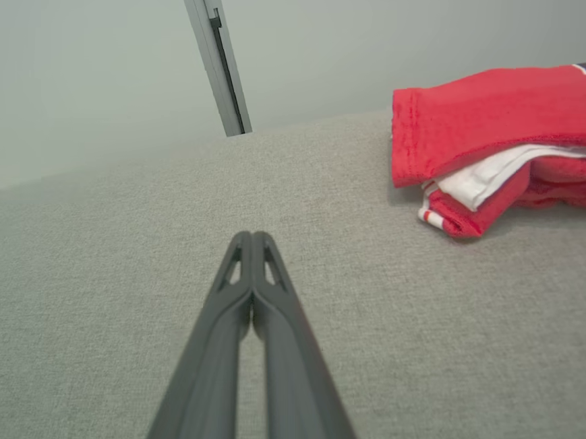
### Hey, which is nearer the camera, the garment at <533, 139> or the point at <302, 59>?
the garment at <533, 139>

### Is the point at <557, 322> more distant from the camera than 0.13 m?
yes

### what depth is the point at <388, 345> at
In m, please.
0.185 m

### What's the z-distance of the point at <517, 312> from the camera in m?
0.188 m

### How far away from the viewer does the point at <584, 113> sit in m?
0.221 m

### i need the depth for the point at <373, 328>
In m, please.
0.193 m

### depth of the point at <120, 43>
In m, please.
0.640 m

